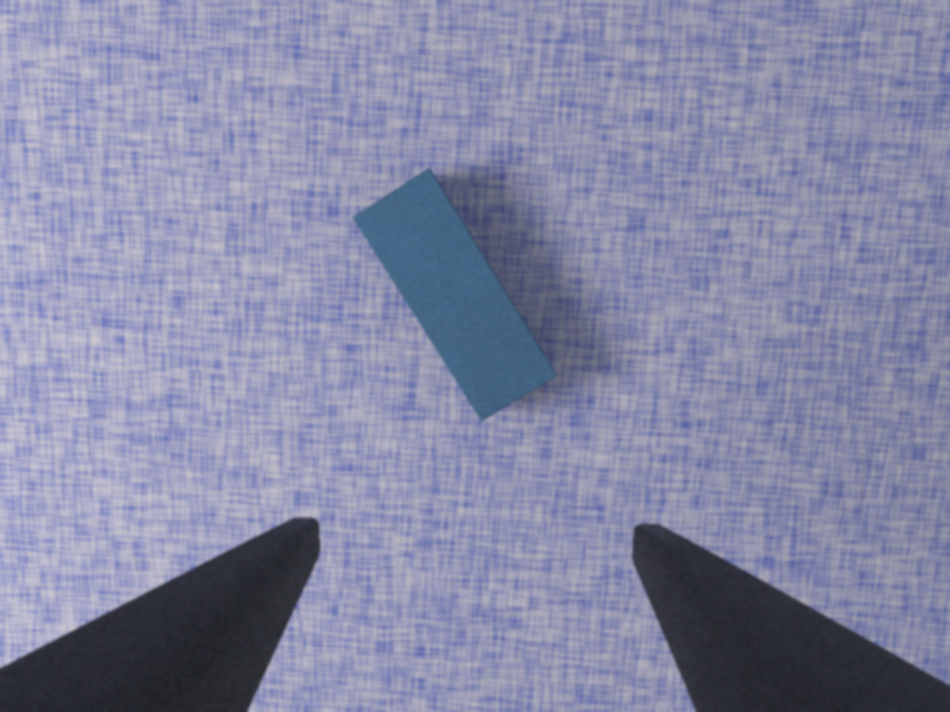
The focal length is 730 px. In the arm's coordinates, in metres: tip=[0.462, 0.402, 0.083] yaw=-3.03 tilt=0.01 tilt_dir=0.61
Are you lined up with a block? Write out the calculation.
Block: at (454, 294)
Spot straight below the gripper: (480, 421)
Gap right in the picture: about -0.009 m
Gap up in the picture: about 0.048 m
Picture right, in the arm's axes = (cos(yaw), sin(yaw)) = (cos(-3.03), sin(-3.03)) = (-0.994, -0.111)
Picture up, in the arm's axes = (-sin(yaw), cos(yaw)) = (0.111, -0.994)
Move = gap right * picture right + gap up * picture up = -0.009 * (-0.994, -0.111) + 0.048 * (0.111, -0.994) = (0.014, -0.047) m
Goal = tip + move = (0.462, 0.402) + (0.014, -0.047) = (0.476, 0.355) m
Distance to move = sqrt(0.014^2 + (-0.047)^2) = 0.049 m
Lined up (within 0.02 m)? 0.049 >= 0.02, so no
